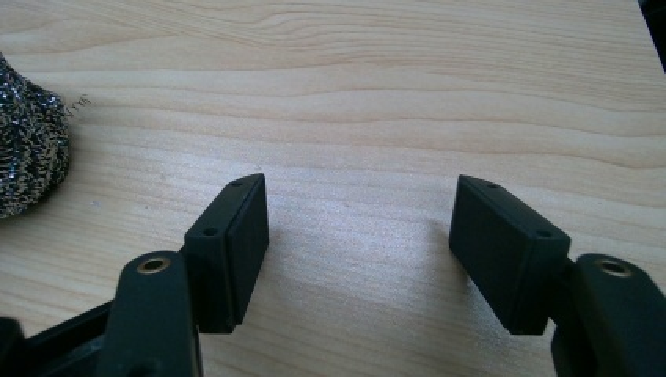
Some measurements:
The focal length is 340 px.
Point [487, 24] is 0 mm above the table.
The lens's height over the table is 105 mm.
